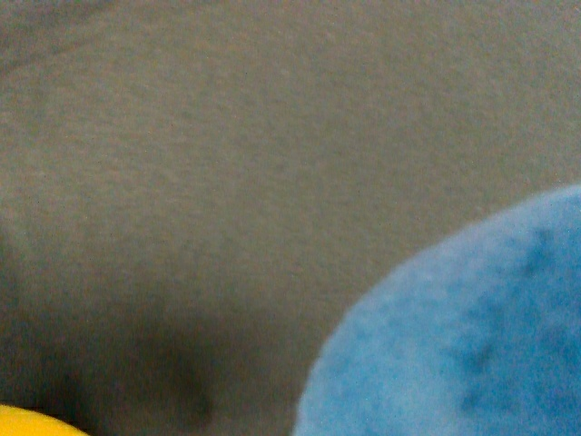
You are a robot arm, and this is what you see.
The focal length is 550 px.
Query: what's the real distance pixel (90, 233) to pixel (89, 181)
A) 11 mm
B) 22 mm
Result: B
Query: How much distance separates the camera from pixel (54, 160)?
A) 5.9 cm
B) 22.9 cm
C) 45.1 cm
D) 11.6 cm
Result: B
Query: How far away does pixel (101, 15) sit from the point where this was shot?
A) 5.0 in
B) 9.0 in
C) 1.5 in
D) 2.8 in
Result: B
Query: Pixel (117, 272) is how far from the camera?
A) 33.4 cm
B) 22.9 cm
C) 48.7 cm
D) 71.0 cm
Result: B
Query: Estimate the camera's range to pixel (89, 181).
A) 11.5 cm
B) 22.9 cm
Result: B
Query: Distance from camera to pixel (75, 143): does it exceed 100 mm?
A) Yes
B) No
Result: A
